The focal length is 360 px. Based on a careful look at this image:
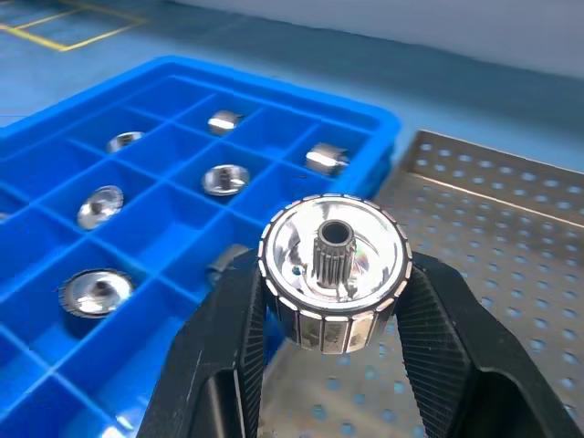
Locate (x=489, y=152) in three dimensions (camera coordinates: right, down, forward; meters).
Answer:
(0.161, -0.052, 0.287)

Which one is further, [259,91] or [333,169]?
[259,91]

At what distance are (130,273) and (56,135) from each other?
142 mm

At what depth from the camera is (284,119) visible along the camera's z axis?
308 mm

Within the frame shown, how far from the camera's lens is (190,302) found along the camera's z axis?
179 millimetres

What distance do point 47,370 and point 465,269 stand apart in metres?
0.25

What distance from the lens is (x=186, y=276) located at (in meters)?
0.20

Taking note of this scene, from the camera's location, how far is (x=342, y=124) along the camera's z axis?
0.29 meters

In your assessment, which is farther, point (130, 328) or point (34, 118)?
point (34, 118)

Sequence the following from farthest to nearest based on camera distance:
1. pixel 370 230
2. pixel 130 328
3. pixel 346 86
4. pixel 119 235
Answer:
1. pixel 346 86
2. pixel 119 235
3. pixel 130 328
4. pixel 370 230

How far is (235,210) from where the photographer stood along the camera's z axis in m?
0.22

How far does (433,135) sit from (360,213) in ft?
0.79

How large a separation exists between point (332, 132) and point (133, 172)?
15.4 centimetres

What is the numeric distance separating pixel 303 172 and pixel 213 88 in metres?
0.14

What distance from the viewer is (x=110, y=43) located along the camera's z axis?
528mm

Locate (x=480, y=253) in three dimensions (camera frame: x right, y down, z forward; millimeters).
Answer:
(140, 26, 261)

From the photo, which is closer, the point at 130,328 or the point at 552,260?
the point at 130,328

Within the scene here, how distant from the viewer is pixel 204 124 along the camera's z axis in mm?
318

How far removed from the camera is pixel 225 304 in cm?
7.0

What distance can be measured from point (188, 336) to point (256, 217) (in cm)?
17.9

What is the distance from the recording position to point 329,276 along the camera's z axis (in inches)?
3.20

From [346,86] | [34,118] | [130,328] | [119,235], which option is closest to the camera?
[130,328]

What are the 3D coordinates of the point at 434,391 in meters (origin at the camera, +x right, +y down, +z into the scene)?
(0.028, 0.033, 0.068)
